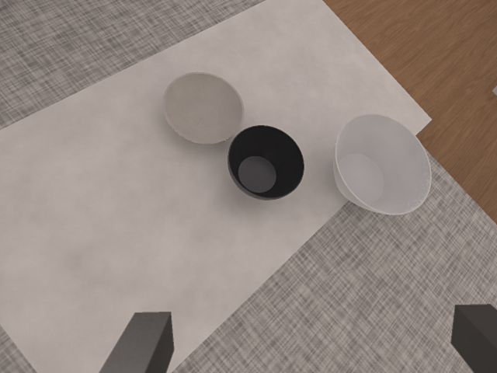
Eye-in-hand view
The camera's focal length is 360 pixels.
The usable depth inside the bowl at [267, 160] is 5 cm.
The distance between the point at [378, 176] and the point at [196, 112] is 28 cm.
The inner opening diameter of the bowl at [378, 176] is 14 cm.
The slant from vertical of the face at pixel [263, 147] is 34°.
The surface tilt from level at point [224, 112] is 30°.
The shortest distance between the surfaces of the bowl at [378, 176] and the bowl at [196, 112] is 12 cm.
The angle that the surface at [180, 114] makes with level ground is 29°.
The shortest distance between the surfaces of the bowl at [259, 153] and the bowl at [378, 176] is 4 cm.
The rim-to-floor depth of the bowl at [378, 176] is 6 cm.
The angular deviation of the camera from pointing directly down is 24°.
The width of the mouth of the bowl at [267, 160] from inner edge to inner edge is 9 cm.
